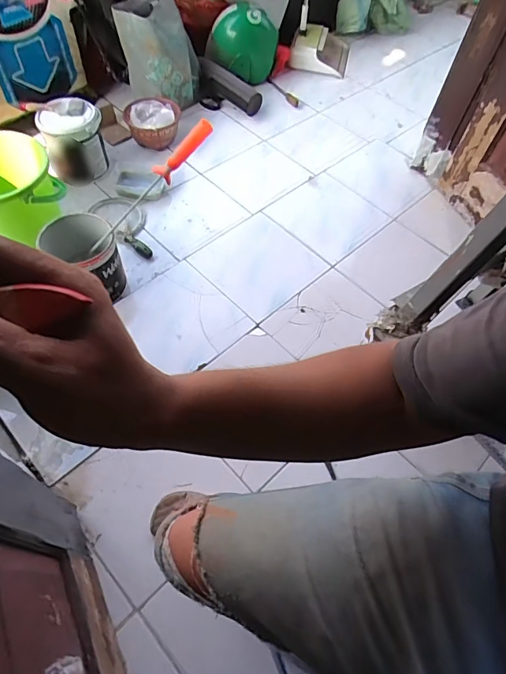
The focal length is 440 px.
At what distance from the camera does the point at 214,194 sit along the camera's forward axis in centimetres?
143.3

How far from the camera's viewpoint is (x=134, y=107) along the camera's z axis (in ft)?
5.151

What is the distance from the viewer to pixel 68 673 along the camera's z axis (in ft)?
1.730

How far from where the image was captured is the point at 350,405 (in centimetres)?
28.3

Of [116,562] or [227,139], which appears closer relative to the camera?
[116,562]

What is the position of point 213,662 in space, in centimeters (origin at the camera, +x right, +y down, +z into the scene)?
(-7.1, 58.2, 78.3)

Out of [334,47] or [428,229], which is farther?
[334,47]

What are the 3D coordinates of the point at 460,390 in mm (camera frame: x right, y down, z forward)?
(137, 35, 289)

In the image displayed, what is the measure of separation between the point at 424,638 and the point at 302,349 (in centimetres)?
79.4

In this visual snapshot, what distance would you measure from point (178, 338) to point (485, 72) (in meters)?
1.158

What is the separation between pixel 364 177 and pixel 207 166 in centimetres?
53.3

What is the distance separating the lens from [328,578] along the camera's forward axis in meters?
0.360

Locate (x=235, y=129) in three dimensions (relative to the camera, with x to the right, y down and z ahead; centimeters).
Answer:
(-6.5, -76.6, 161.8)

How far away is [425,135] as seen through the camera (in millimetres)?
1422

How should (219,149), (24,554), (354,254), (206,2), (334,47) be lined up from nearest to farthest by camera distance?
(24,554), (354,254), (219,149), (206,2), (334,47)

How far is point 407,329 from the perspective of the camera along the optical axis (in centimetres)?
82.0

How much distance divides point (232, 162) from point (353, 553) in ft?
4.698

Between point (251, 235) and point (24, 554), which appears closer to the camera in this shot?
point (24, 554)

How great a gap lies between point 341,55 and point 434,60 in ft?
1.820

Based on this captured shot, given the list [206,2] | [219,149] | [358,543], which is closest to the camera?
[358,543]

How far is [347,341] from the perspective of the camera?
1.113m

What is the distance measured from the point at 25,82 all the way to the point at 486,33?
1.469 m

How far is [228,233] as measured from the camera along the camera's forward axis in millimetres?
1273
